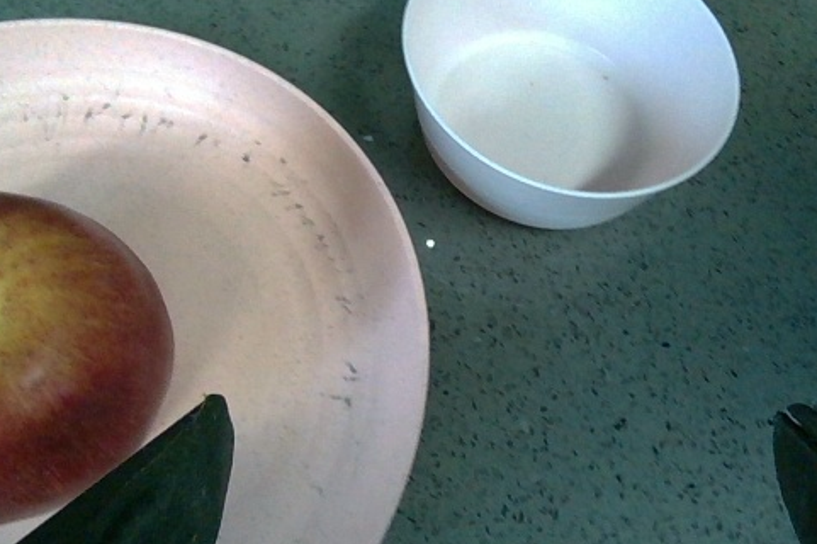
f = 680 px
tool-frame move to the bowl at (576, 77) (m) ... right 0.050, then up 0.002, then forward 0.209
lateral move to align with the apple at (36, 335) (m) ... left 0.091
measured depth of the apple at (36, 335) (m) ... 0.139
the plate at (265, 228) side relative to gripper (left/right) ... left
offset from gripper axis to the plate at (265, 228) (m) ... left 0.067, then down 0.031
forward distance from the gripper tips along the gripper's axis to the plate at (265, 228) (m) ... 0.133
